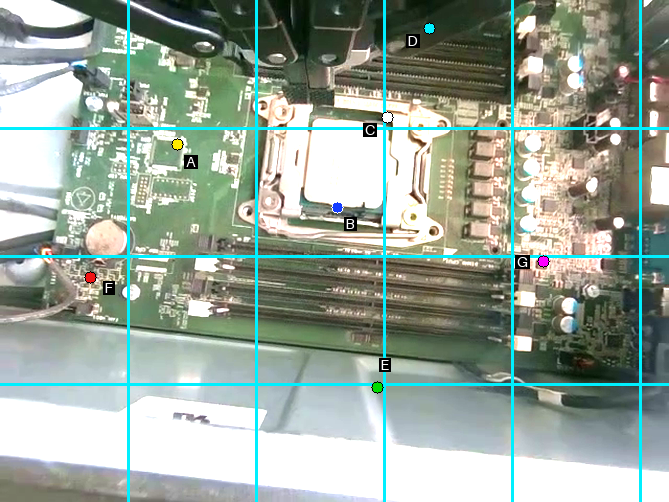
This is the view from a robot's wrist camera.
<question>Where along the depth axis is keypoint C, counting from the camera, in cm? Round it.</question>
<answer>22 cm</answer>
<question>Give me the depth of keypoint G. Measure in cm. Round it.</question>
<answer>21 cm</answer>
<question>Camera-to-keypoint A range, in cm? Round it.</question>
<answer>22 cm</answer>
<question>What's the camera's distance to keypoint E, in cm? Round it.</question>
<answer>15 cm</answer>
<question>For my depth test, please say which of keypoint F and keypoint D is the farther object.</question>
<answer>Keypoint F</answer>
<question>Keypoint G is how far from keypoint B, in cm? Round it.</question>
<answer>11 cm</answer>
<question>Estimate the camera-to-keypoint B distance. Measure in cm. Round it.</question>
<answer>21 cm</answer>
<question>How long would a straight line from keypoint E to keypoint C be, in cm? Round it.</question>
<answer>14 cm</answer>
